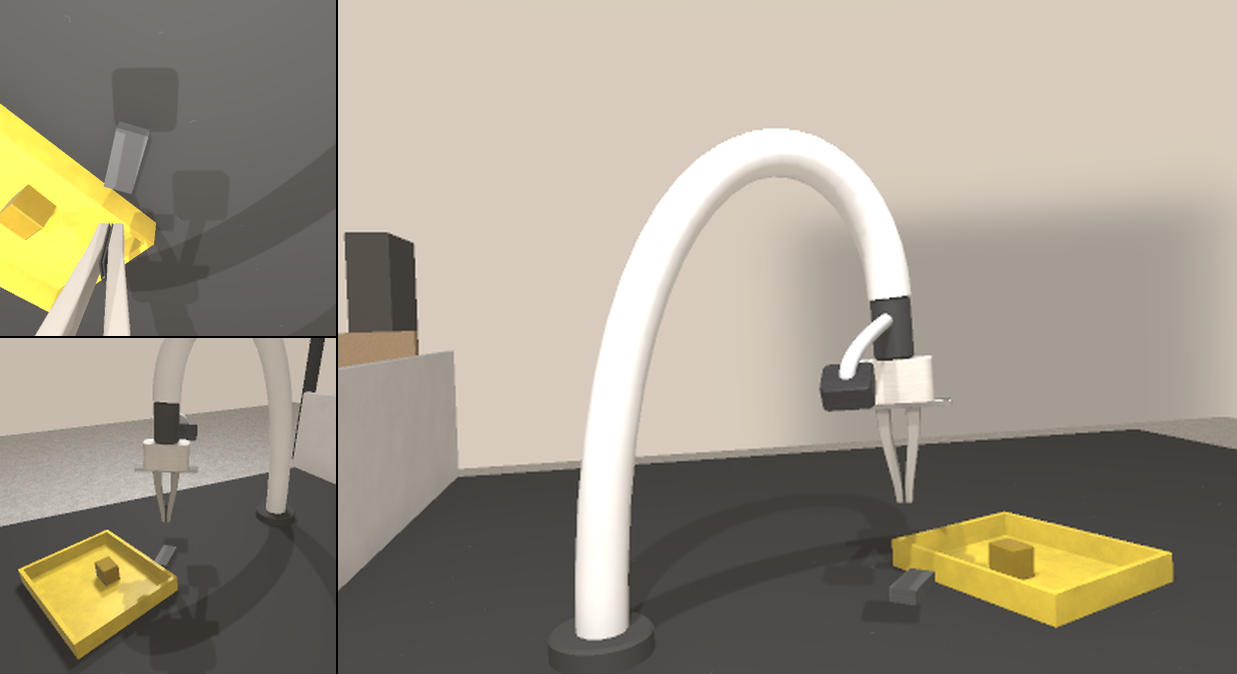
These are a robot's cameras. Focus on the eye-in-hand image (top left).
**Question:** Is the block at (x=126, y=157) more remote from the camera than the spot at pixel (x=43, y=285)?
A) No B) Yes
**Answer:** A

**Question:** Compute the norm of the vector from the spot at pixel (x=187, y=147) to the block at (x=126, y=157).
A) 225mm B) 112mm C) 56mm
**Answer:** C

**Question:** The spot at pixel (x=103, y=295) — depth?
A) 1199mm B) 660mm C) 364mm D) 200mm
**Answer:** C

